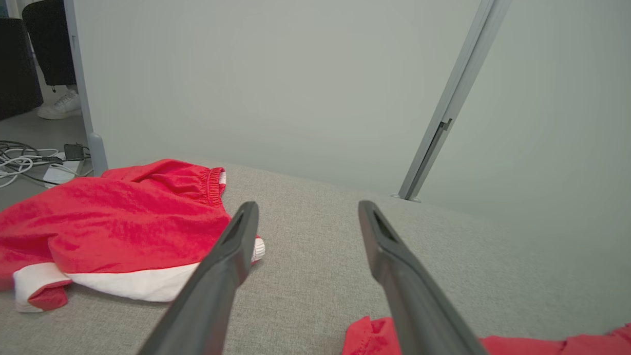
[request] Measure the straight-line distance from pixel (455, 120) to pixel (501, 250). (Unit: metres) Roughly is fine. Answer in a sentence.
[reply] Taking depth into account, pixel (455, 120) and pixel (501, 250) are 0.43 metres apart.
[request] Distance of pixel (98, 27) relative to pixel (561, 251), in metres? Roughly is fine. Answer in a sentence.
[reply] The vector from pixel (561, 251) to pixel (98, 27) has a length of 1.15 metres.
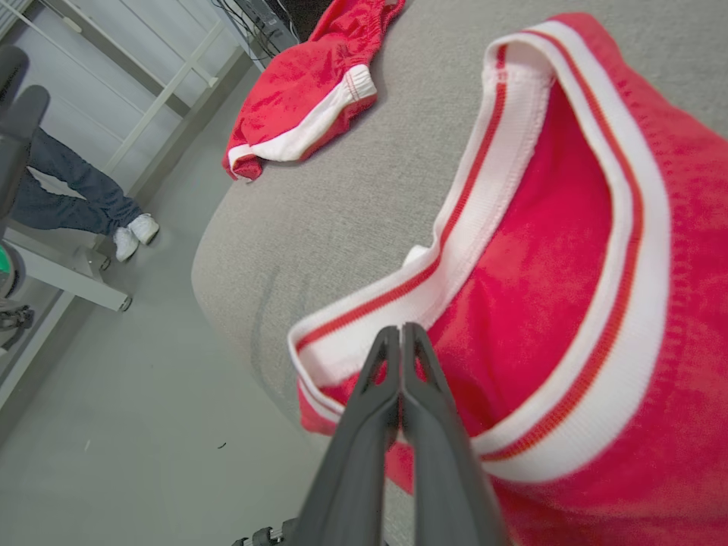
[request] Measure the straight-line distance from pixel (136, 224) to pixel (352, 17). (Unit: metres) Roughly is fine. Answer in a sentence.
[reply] Taking depth into account, pixel (136, 224) and pixel (352, 17) are 1.73 metres apart.
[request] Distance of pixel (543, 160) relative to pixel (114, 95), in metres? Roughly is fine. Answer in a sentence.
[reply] The vector from pixel (114, 95) to pixel (543, 160) has a length of 2.48 metres.
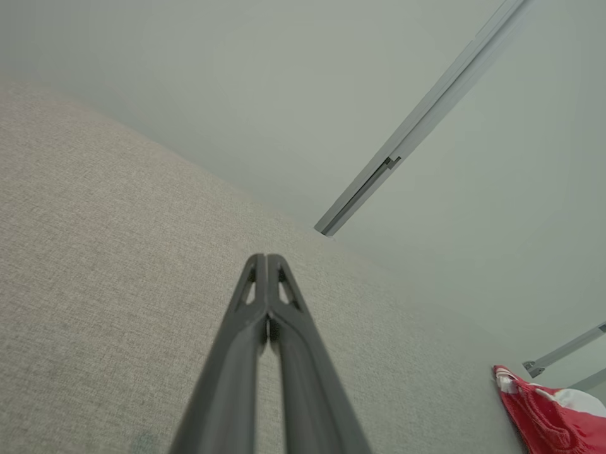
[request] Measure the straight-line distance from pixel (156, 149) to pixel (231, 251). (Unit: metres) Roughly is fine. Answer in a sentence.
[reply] Taking depth into account, pixel (156, 149) and pixel (231, 251) are 0.21 metres apart.
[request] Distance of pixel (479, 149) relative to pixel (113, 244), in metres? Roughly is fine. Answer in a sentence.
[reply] The vector from pixel (113, 244) to pixel (479, 149) has a length of 0.78 metres.
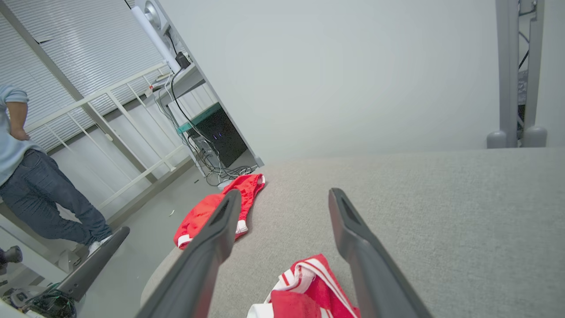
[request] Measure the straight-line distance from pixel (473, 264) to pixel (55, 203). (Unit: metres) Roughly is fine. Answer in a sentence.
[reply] Taking depth into account, pixel (473, 264) and pixel (55, 203) are 2.18 metres apart.
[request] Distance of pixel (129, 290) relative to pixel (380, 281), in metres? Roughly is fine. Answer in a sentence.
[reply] The vector from pixel (380, 281) to pixel (129, 290) has a length of 1.59 metres.
